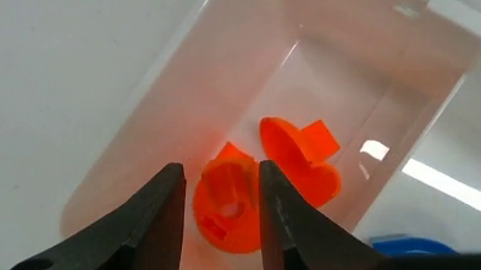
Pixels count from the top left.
the white tray at (x=213, y=58) lateral position vs fingertips - 0.4 cm left
gripper approach offset of the white tray at (x=213, y=58) - 5.6 cm
